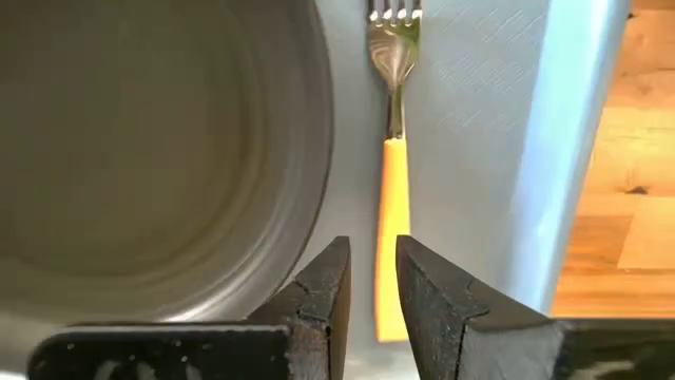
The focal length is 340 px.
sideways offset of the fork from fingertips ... 1.2 centimeters right
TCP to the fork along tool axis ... 7.4 centimeters
